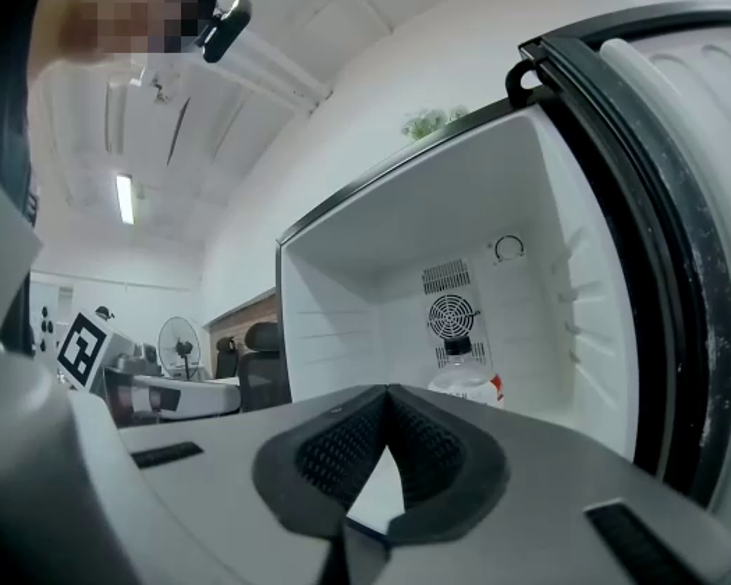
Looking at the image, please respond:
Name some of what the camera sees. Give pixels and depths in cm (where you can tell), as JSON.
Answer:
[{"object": "standing fan", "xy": [177, 343]}, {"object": "round fan grille", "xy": [449, 316], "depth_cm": 35.7}]

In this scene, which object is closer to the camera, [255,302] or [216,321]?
[255,302]

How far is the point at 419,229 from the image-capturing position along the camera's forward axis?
0.297m

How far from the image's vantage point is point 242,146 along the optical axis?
1.978 meters

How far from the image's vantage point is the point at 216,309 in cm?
277.7

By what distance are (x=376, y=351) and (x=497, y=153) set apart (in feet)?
1.319

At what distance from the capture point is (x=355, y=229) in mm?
295

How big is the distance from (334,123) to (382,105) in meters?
0.423

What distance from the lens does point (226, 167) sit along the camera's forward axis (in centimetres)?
223.5

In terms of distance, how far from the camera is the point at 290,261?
13.63 inches

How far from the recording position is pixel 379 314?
1.524 feet

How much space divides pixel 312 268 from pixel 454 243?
0.258m

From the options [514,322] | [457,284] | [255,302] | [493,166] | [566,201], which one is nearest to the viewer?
[566,201]

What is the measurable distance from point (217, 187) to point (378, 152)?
2.879 m

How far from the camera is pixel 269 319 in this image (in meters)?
1.772

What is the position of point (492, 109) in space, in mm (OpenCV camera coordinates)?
(110, -166, 129)

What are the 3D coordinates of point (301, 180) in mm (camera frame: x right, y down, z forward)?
(-466, -781, 1356)
